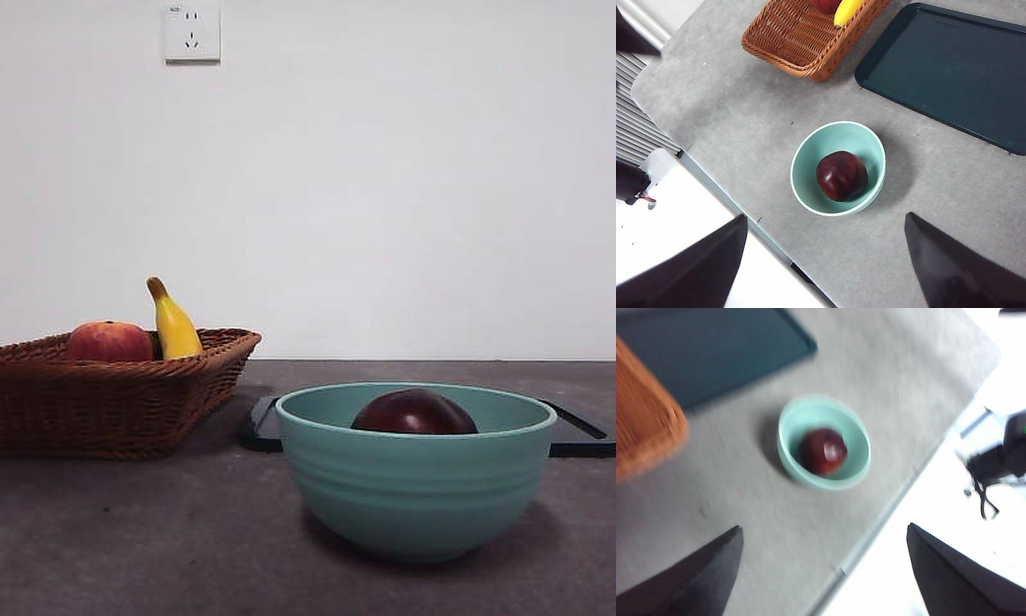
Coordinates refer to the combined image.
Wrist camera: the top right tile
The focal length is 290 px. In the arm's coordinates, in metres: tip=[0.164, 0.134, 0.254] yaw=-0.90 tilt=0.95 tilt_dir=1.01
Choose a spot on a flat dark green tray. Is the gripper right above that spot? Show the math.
Flat dark green tray: at (949, 71)
Going straight down, the gripper lands at: (914, 279)
Error right in the picture ≈ 0.082 m
Error up in the picture ≈ 0.253 m
Picture right, in the arm's axes = (cos(yaw), sin(yaw)) = (cos(-0.90), sin(-0.90)) = (0.622, -0.783)
Picture up, in the arm's axes = (-sin(yaw), cos(yaw)) = (0.783, 0.622)
Move = error right × picture right + error up × picture up = 0.082 × (0.622, -0.783) + 0.253 × (0.783, 0.622) = (0.249, 0.093) m
Goal = tip + move = (0.164, 0.134) + (0.249, 0.093) = (0.413, 0.227) m
Length of the move = √(0.249² + 0.093²) = 0.266 m
Lined up (within 0.02 m)? 0.266 ≥ 0.02, so no
